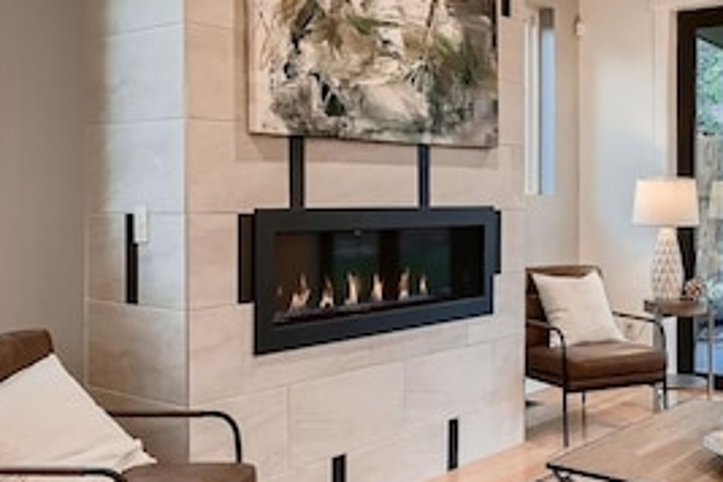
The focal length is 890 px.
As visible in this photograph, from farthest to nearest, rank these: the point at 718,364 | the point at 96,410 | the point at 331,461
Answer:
1. the point at 718,364
2. the point at 331,461
3. the point at 96,410

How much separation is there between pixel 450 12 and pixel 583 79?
2335 mm

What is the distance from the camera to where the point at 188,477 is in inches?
106

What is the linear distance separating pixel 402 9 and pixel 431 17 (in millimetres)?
191

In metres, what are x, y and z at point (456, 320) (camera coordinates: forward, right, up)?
(4.08, 0.45, -0.36)

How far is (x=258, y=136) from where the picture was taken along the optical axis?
3286 millimetres

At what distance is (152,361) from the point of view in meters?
3.25

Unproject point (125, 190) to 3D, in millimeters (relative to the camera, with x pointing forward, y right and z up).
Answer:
(3310, -810, 183)

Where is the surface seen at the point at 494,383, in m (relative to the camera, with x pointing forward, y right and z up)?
(4.30, 0.66, -0.69)

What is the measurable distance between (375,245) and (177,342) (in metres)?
1.04

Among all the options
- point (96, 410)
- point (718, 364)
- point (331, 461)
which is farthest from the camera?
point (718, 364)

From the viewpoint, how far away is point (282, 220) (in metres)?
3.36

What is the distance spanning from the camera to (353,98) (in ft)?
11.6

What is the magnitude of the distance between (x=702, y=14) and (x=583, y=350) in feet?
8.09

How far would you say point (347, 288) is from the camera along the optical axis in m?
3.78

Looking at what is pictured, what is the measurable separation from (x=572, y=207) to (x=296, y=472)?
323 cm

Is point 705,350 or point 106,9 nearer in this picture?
point 106,9

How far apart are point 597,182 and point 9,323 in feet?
12.8

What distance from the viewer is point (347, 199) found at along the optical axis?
3605 mm

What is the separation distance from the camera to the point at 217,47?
3.16 meters

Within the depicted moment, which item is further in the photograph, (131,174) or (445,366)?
(445,366)

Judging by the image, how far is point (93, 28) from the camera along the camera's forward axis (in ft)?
11.2

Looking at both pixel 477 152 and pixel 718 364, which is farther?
pixel 718 364
